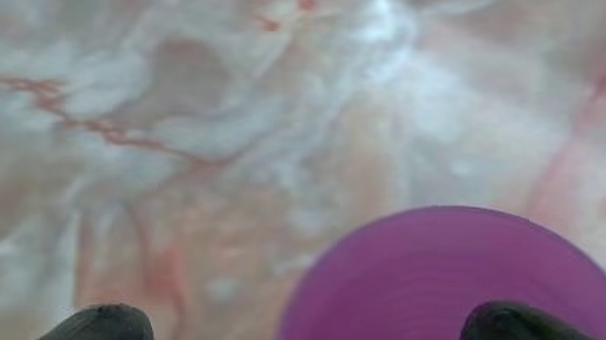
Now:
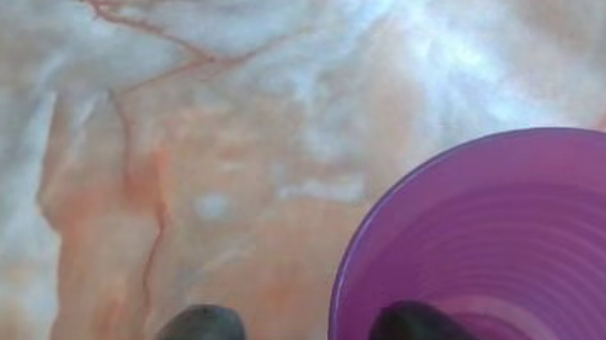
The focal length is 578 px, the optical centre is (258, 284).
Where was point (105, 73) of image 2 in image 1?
[119, 188]
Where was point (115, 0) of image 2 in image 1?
[121, 126]
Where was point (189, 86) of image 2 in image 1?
[190, 188]
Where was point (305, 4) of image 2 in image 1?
[280, 103]
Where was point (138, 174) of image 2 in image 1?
[155, 271]
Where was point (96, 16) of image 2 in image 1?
[106, 142]
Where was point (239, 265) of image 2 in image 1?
[250, 338]
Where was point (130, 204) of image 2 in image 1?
[151, 298]
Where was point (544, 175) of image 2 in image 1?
[465, 233]
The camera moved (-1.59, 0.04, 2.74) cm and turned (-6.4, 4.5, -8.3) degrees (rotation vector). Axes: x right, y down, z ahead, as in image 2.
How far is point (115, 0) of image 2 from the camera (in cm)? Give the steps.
In image 1: (121, 126)
Lens distortion: small
Corrected for the turn = (121, 126) rotated by (6.4, -4.5, 8.3) degrees = (96, 27)
Shift in y = 27 - 0 = 27 px
Pixels from centre = 27 - 284 = -257 px
Depth = (focal length * move down - pixels from centre * move ahead) / shift = (578 * 0.04 - (-257) * 2.74) / 27 = (23.12 - (-704.18)) / 27 = 727.3 / 27 = 26.9 cm
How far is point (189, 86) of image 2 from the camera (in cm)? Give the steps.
In image 1: (190, 188)
Lens distortion: small
Corrected for the turn = (190, 188) rotated by (6.4, -4.5, 8.3) degrees = (161, 106)
Shift in x = 161 - 189 = -28 px
Pixels from centre = 161 - 258 = -97 px
Depth = (focal length * move right - pixels from centre * move ahead) / shift = (578 * (-1.59) - (-97) * 2.74) / (-28) = (-919.02 - (-265.78)) / (-28) = -653.24 / (-28) = 23.3 cm
